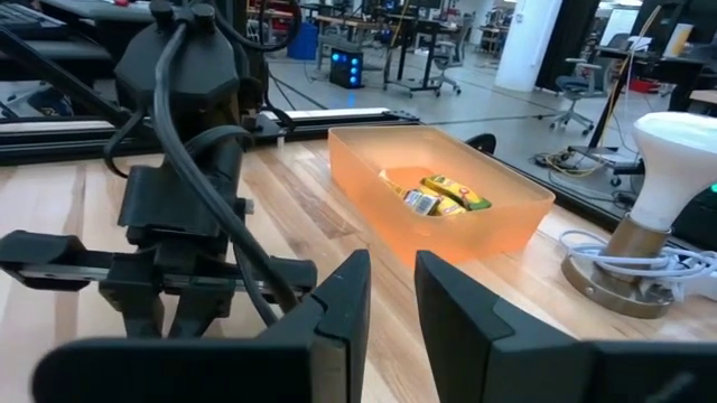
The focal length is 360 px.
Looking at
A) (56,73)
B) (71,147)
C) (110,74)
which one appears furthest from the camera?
(110,74)

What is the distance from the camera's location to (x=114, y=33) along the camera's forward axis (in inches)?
32.45

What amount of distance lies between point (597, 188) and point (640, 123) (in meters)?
3.164

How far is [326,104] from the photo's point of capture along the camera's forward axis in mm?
4167

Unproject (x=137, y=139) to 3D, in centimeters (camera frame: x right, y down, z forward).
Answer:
(-31.7, -9.1, 51.7)

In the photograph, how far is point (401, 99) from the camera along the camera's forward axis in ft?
15.848

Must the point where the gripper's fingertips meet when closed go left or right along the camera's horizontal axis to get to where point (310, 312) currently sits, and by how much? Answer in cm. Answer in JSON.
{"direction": "left", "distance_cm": 2.0}

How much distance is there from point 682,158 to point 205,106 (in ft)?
1.185

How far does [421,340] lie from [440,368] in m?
0.221

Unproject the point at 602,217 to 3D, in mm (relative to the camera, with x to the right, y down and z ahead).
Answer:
(335, 20, 498)

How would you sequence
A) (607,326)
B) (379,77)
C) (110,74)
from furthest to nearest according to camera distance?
(379,77) → (110,74) → (607,326)

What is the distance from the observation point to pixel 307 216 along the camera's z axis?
432mm

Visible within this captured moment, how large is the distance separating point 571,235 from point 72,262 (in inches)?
19.58

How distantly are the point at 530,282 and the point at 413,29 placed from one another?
501.2 centimetres

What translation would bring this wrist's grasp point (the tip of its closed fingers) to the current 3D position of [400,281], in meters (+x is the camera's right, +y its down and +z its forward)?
(0.029, 0.057, 0.240)

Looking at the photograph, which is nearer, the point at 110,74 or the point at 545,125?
the point at 110,74

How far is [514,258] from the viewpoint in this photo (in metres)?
0.408

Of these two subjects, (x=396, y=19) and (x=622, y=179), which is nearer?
(x=622, y=179)

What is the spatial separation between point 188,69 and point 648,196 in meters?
0.394

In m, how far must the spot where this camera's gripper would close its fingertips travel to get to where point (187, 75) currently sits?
0.174

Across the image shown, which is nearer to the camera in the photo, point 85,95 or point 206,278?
point 206,278

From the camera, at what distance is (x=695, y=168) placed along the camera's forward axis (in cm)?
29.1

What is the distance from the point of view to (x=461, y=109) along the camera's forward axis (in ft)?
15.513

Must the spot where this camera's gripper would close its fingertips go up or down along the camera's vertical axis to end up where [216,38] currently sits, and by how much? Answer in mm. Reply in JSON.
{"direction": "up", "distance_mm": 121}

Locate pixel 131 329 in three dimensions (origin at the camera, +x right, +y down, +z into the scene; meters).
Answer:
(-0.142, 0.079, 0.225)

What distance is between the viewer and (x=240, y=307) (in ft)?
0.975

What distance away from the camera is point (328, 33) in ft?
17.340
